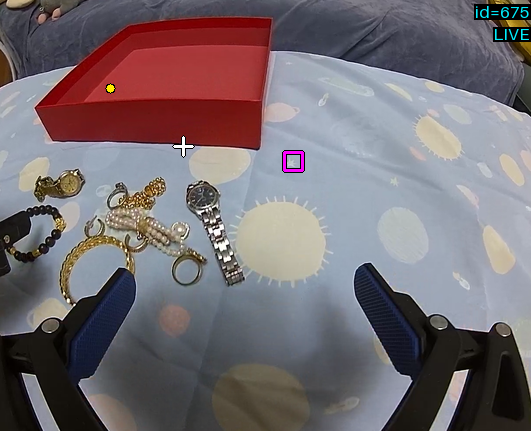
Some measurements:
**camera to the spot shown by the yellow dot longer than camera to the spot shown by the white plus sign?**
Yes.

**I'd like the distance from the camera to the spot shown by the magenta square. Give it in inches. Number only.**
8.7

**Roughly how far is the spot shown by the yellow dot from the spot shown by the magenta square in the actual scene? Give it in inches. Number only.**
10.6

